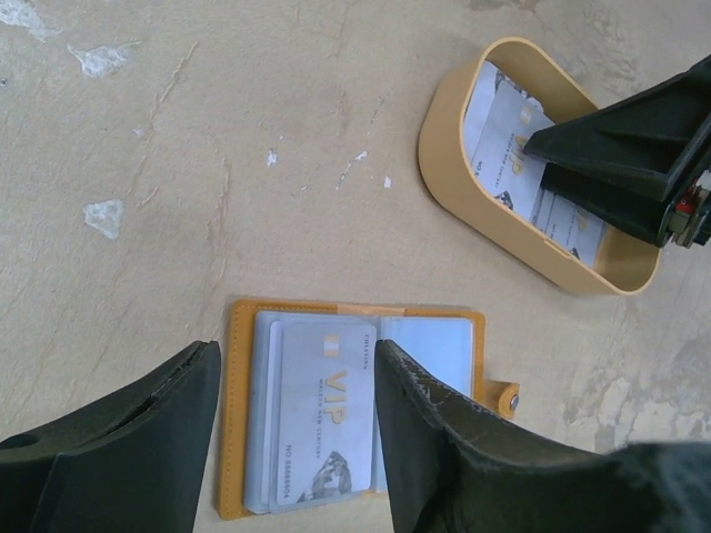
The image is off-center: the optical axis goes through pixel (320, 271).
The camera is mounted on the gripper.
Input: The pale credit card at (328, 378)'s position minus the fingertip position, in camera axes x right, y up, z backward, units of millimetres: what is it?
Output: (12, -28, -89)
